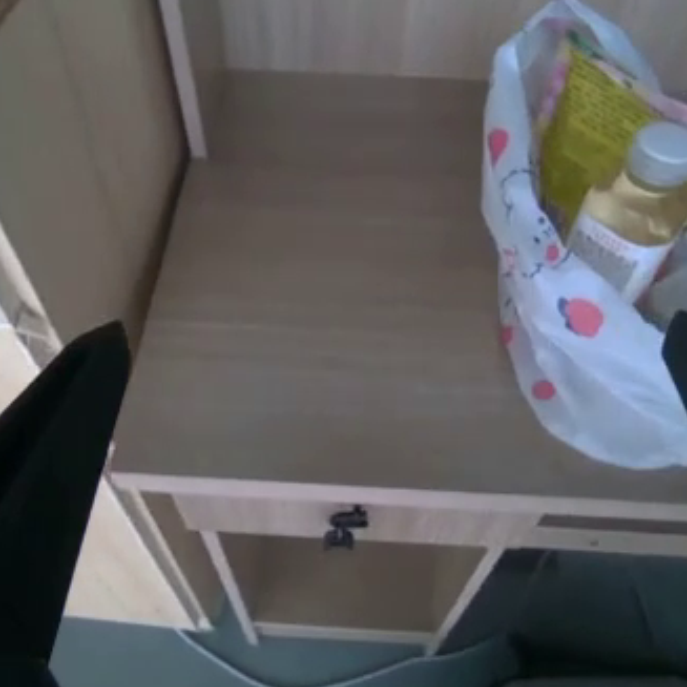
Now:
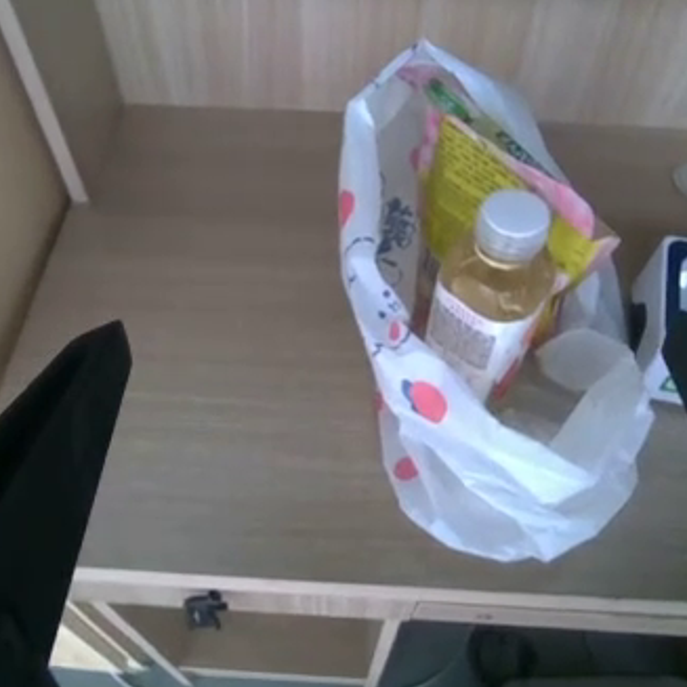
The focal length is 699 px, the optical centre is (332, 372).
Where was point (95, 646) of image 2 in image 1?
[178, 594]
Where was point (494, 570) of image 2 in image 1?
[631, 479]
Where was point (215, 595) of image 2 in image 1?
[360, 510]
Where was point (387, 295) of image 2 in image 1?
[542, 221]
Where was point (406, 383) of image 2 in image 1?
[562, 301]
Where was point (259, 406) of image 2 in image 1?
[392, 339]
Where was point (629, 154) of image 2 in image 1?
out of view
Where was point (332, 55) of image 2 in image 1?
[435, 22]
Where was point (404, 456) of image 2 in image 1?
[541, 379]
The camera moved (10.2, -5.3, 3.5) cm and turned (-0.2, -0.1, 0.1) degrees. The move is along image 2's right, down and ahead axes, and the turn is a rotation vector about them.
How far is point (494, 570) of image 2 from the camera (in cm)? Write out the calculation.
Same point in image 1: (631, 479)
Lens distortion: small
Corrected for the turn = (631, 479) rotated by (0.2, 0.1, -0.1) degrees = (632, 476)
Shift in x = 632 - 494 = 138 px
Pixels from centre = 632 - 332 = 300 px
Depth = (focal length × move right - pixels from centre × move ahead) / shift = (699 × 10.2 - 300 × 3.5) / 138 = (7129.8 - 1050) / 138 = 6079.8 / 138 = 44.1 cm
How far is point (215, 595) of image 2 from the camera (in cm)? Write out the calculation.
Same point in image 1: (360, 510)
Lens distortion: small
Corrected for the turn = (360, 510) rotated by (0.2, 0.1, -0.1) degrees = (361, 507)
Shift in x = 361 - 215 = 146 px
Pixels from centre = 361 - 332 = 29 px
Depth = (focal length × move right - pixels from centre × move ahead) / shift = (699 × 10.2 - 29 × 3.5) / 146 = (7129.8 - 101.5) / 146 = 7028.3 / 146 = 48.1 cm
